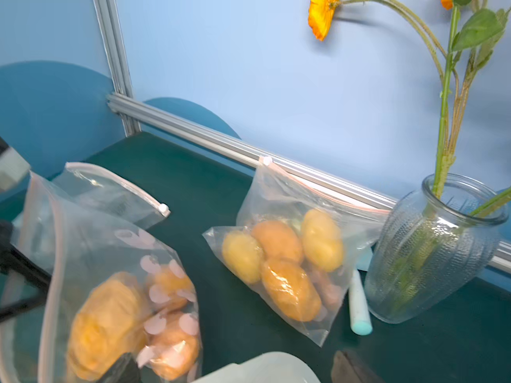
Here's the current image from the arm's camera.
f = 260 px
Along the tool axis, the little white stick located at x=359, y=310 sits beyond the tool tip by 22.0cm.
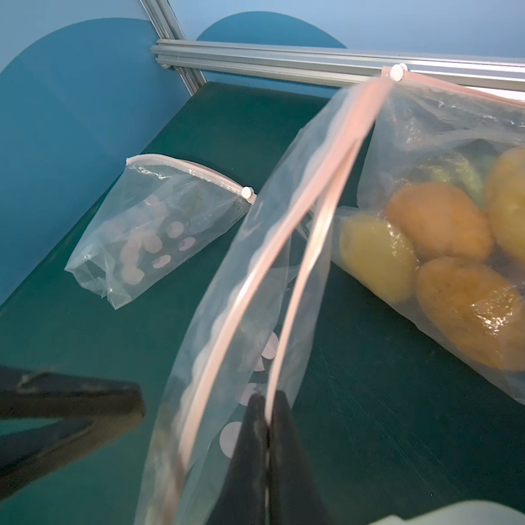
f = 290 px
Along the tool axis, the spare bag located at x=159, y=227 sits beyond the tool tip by 30.1cm.
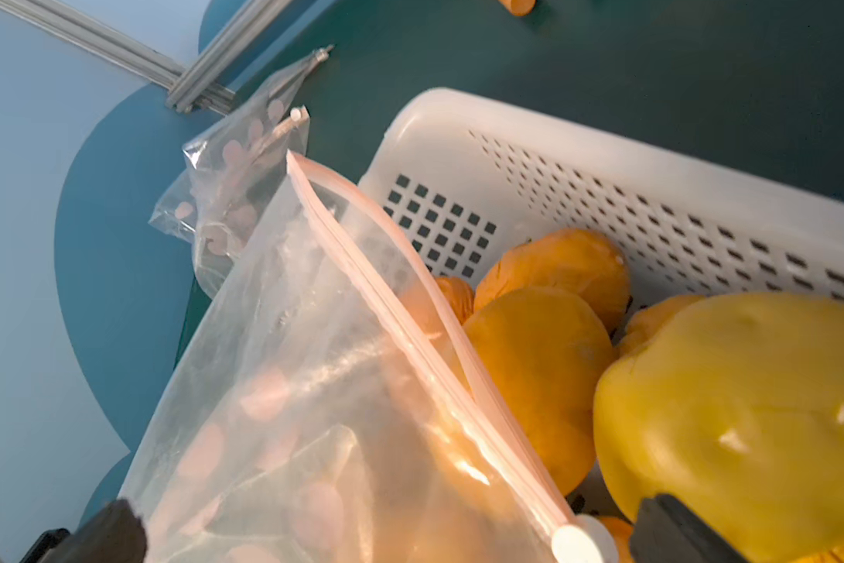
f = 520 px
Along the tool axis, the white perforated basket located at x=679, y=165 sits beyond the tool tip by 10.5cm.
